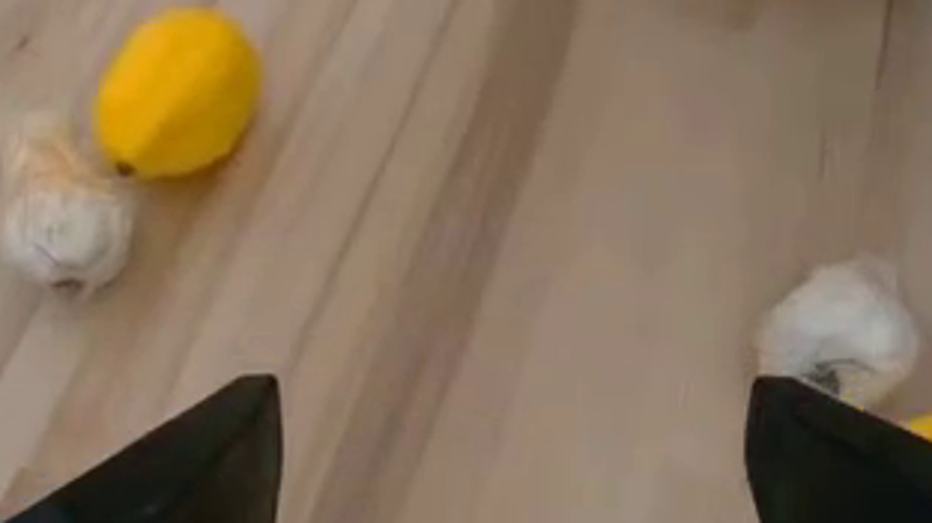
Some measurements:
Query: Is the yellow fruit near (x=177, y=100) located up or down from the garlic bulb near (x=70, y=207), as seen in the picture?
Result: up
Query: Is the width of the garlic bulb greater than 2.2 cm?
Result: yes
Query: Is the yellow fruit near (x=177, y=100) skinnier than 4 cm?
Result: no
